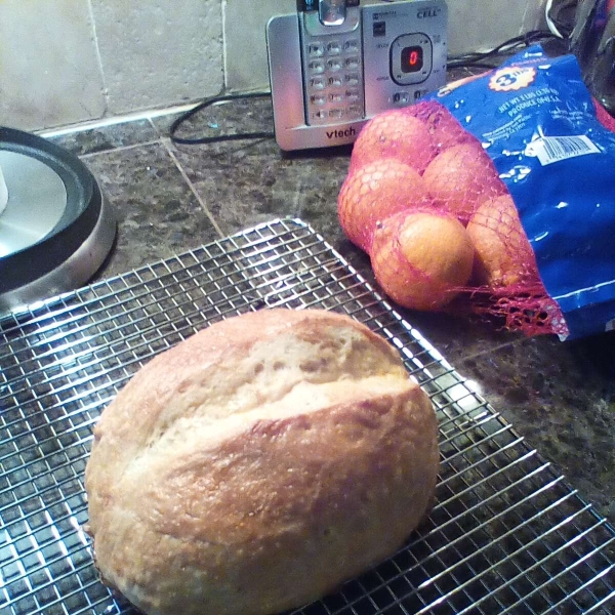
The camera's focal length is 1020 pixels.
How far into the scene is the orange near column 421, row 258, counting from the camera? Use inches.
Looks like 26.5 in.

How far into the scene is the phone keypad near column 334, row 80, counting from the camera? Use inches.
Looks like 31.9 in.

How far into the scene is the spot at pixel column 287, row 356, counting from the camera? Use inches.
Looks like 22.4 in.

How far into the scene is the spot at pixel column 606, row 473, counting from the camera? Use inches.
Looks like 24.3 in.

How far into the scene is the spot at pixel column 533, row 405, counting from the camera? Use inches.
Looks like 25.7 in.

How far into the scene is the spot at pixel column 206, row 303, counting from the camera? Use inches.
Looks like 27.6 in.

